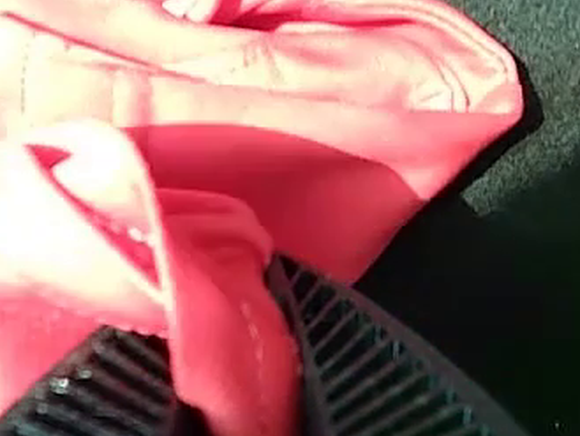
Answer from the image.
Question: depth of the red shirt @ (224, 64)
Use meters. Use a full sentence.
Answer: The camera is separated from the red shirt @ (224, 64) by 0.161 meters.

Question: what is distance of the spot at pixel (245, 20) to the camera
Use meters. Use a full sentence.
Answer: Measured from the camera, the spot at pixel (245, 20) is 0.171 meters away.

Question: Straight-line distance, the red shirt @ (224, 64) to the spot at pixel (154, 323) (meters)? Use a full sentence.
Answer: Measured point to point, the red shirt @ (224, 64) and the spot at pixel (154, 323) are 0.066 meters apart.

Question: Who is nearer to the camera, the spot at pixel (402, 89) or the spot at pixel (173, 375)? Use a full sentence.
Answer: The nearer to the camera, of the spot at pixel (402, 89) and the spot at pixel (173, 375), is the spot at pixel (173, 375).

Question: Can you tell me whether the spot at pixel (16, 429) or the spot at pixel (406, 75) is closer to the camera? Use a full sentence.
Answer: Of the spot at pixel (16, 429) and the spot at pixel (406, 75), the shallower in depth is the spot at pixel (16, 429).

